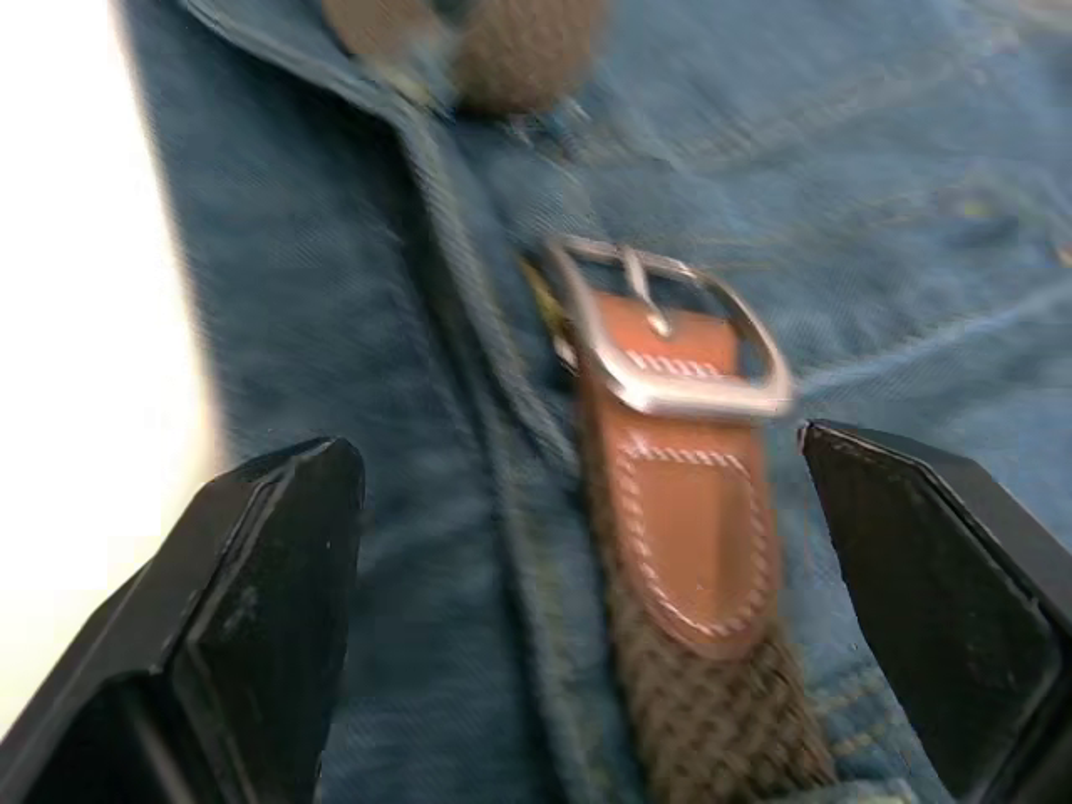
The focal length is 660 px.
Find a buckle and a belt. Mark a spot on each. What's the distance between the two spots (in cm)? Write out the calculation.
Buckle: at (690, 397), depth: about 10.6 cm
Belt: at (727, 729), depth: about 8.7 cm
Difference across the image: about 4.4 cm
Depth difference = 10.6 - 8.7 = 1.9 cm
Total distance = sqrt(difference across the image^2 + depth difference^2) = sqrt(4.4^2 + 1.9^2) = 4.8 cm
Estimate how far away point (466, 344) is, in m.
0.121
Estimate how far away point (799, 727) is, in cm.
8.8
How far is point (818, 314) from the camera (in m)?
0.151
